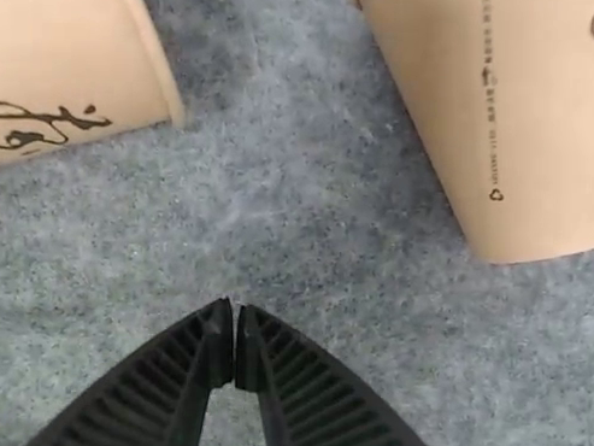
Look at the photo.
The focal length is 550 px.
Please give distance of the point at <3, 433> from the point at <128, 25>.
A. 11.7 centimetres
B. 4.6 centimetres
C. 18.5 centimetres
D. 7.4 centimetres
A
Give the depth of the point at <3, 433> relative to the camera.
A. 14.8 centimetres
B. 2.7 centimetres
C. 8.4 centimetres
D. 4.8 centimetres
A
Give an estimate of the distance between the point at <463, 300> and the point at <117, 345>.
A. 24.3 centimetres
B. 11.0 centimetres
B
Less than 30 centimetres between the lens and the point at <117, 345>?
A. No
B. Yes
B
Compute the norm of the vector from the point at <82, 327> to the point at <217, 416>.
A. 4.8 centimetres
B. 9.7 centimetres
C. 2.3 centimetres
A
Can you tell how far the point at <463, 300> is from the camera?
A. 58.8 centimetres
B. 10.3 centimetres
C. 32.9 centimetres
D. 18.4 centimetres
D
From the camera, how far is the point at <143, 382>?
A. 17.3 centimetres
B. 9.8 centimetres
B
